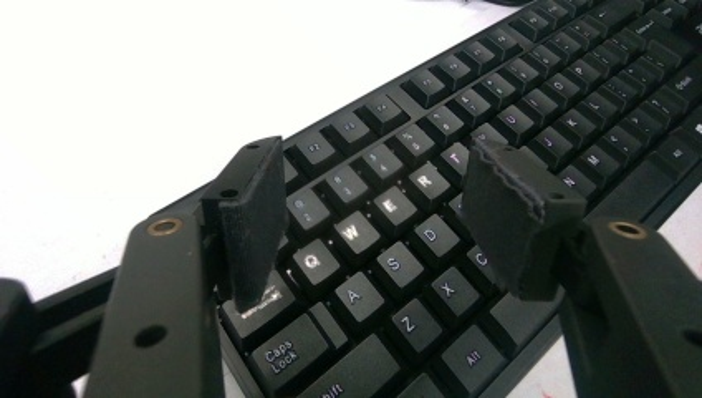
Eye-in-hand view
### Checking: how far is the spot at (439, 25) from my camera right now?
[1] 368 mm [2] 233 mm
2

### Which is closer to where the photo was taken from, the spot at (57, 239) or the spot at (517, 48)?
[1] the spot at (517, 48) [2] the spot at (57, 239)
2

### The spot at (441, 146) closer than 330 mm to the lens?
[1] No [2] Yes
2

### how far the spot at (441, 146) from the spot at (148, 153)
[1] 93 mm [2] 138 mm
2

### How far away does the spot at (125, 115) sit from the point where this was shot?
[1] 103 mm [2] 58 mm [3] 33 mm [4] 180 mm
4

